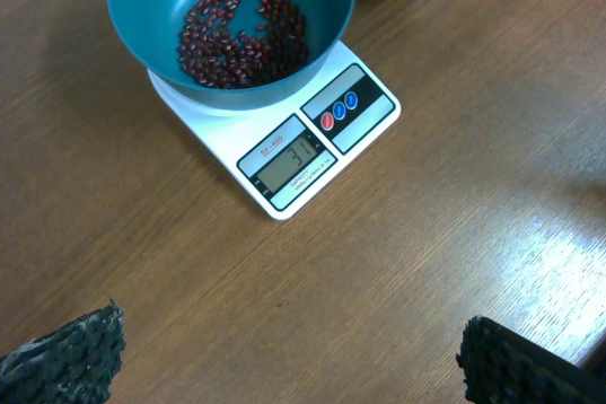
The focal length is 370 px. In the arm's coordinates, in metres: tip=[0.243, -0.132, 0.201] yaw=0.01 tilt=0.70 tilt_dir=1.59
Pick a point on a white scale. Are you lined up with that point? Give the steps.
White scale: at (287, 145)
Where the gripper would land, going straight down: (298, 307)
Offset right in the image ≈ -0.012 m
Offset up in the image ≈ 0.133 m
Image right, in the arm's axes = (cos(yaw), sin(yaw)) = (cos(0.01), sin(0.01)) = (1.000, 0.010)
Image up, in the arm's axes = (-sin(yaw), cos(yaw)) = (-0.010, 1.000)
Move = offset right · image right + offset up · image up = -0.012 · (1.000, 0.010) + 0.133 · (-0.010, 1.000) = (-0.013, 0.133) m
New position = tip + move = (0.243, -0.132) + (-0.013, 0.133) = (0.230, 0.001) m
Distance to move = √((-0.013)² + 0.133²) = 0.134 m
Lined up (within 0.02 m)? 0.134 ≥ 0.02, so no
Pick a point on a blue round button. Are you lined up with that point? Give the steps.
Blue round button: at (351, 97)
Where the gripper would land, going straight down: (298, 307)
Offset right in the image ≈ 0.044 m
Offset up in the image ≈ 0.179 m
Image right, in the arm's axes = (cos(yaw), sin(yaw)) = (cos(0.01), sin(0.01)) = (1.000, 0.010)
Image up, in the arm's axes = (-sin(yaw), cos(yaw)) = (-0.010, 1.000)
Move = offset right · image right + offset up · image up = 0.044 · (1.000, 0.010) + 0.179 · (-0.010, 1.000) = (0.042, 0.179) m
New position = tip + move = (0.243, -0.132) + (0.042, 0.179) = (0.285, 0.047) m
Distance to move = √(0.042² + 0.179²) = 0.184 m
Lined up (within 0.02 m)? 0.184 ≥ 0.02, so no
